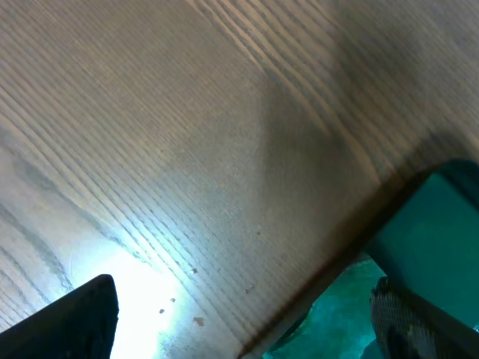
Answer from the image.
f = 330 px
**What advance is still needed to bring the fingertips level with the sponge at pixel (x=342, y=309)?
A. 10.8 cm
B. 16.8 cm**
A.

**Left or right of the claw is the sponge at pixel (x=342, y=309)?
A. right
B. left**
A.

